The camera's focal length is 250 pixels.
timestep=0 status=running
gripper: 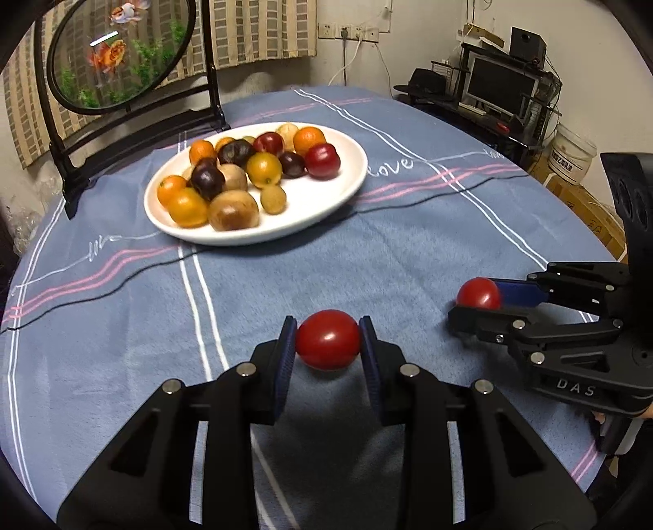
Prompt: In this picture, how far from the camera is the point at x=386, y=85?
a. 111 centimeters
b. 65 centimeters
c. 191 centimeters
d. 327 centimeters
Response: a. 111 centimeters

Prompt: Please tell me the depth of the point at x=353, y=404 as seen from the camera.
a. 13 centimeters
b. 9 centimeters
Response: a. 13 centimeters

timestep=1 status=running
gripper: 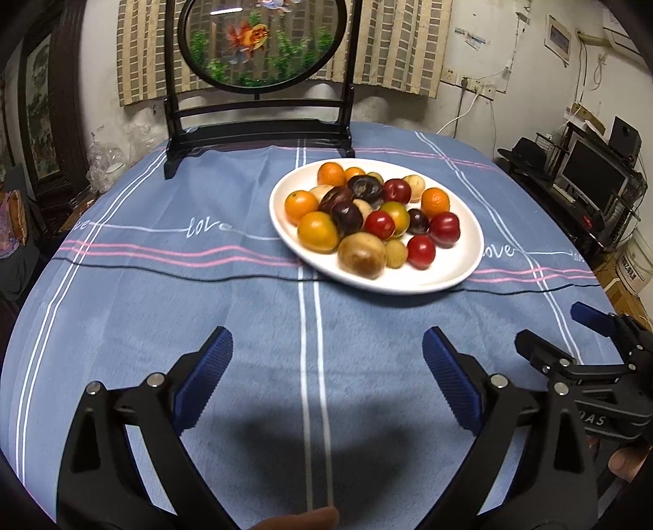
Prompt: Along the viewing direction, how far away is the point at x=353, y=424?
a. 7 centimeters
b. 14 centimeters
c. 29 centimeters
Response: b. 14 centimeters

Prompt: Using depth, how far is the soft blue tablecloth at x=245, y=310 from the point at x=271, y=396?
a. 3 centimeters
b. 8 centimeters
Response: b. 8 centimeters

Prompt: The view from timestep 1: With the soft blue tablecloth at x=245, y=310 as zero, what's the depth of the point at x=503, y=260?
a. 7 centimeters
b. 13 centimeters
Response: a. 7 centimeters

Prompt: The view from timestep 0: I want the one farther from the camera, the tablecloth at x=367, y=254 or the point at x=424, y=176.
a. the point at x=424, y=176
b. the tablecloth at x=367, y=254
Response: a. the point at x=424, y=176

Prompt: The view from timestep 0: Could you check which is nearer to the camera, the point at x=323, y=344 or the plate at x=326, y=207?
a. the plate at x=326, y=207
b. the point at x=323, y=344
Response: b. the point at x=323, y=344

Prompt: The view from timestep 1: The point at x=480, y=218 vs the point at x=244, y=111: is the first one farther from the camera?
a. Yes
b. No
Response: b. No

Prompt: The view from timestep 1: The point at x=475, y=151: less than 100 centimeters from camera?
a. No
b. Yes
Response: b. Yes

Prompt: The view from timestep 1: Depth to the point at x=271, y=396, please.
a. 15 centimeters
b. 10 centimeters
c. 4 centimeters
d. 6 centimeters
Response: a. 15 centimeters

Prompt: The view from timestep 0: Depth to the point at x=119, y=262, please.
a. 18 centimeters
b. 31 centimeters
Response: a. 18 centimeters

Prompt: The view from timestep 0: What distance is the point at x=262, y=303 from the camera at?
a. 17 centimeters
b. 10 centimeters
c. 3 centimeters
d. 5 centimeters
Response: a. 17 centimeters

